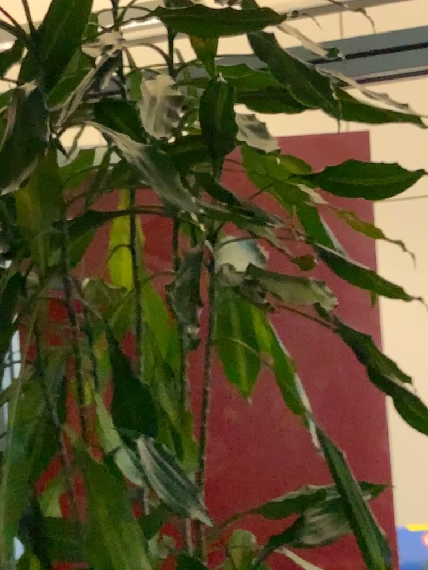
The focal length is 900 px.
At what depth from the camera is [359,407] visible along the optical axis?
7.24 feet

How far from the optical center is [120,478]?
42.7 inches

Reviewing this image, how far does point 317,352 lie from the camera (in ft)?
7.16

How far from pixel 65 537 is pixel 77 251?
1.33ft

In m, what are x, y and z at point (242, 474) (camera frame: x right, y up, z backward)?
(0.07, -0.45, -2.14)

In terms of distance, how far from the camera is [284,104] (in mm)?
1083

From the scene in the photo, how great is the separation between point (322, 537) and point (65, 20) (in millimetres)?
735

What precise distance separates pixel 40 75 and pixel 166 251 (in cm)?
43

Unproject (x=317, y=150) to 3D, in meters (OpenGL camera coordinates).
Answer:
(0.25, 0.32, -2.19)

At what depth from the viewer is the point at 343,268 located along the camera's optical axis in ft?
3.76

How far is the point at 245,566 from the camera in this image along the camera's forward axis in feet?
4.34

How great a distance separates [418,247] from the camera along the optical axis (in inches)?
159

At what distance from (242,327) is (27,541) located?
1.53ft

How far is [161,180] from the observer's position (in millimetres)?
880

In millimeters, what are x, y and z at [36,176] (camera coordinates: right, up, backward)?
(-203, 124, -1033)

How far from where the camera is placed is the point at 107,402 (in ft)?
3.93
